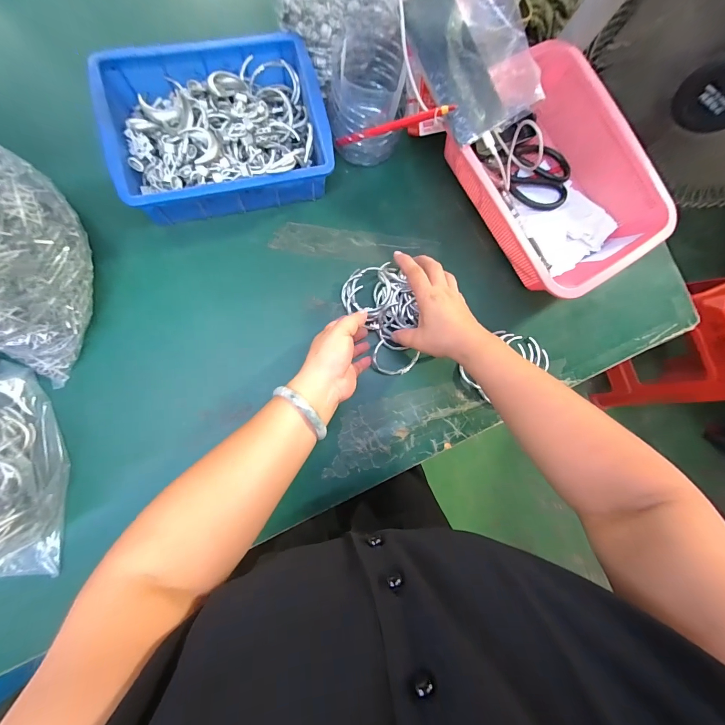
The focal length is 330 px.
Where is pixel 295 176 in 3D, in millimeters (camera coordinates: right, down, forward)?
(-78, -215, 384)

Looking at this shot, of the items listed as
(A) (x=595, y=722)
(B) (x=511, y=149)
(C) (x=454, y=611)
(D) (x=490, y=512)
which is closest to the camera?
(A) (x=595, y=722)

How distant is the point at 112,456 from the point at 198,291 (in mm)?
226

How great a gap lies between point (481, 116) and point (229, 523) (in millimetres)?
495

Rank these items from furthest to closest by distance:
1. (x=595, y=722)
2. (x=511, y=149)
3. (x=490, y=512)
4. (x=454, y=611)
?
(x=490, y=512)
(x=511, y=149)
(x=454, y=611)
(x=595, y=722)

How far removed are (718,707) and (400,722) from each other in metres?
0.13

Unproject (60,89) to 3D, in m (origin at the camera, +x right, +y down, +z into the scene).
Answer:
(-0.412, -0.372, 0.453)

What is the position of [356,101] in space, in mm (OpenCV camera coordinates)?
(-9, -349, 443)

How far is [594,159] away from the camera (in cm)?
47.0

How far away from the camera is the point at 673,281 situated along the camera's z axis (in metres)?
0.51

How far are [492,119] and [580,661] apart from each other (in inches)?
19.22

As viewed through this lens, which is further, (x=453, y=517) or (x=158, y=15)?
(x=453, y=517)

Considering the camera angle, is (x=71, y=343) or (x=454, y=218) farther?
(x=454, y=218)

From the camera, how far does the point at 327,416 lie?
0.33 meters

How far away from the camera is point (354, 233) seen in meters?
0.46

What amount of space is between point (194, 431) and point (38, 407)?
0.17 meters

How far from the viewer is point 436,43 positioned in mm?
374

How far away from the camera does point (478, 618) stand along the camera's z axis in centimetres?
18.1

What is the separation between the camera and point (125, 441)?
0.41 meters

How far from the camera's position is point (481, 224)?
476 millimetres

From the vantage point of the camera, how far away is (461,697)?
0.486 feet

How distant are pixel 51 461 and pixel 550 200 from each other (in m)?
0.72

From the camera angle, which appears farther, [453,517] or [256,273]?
[453,517]
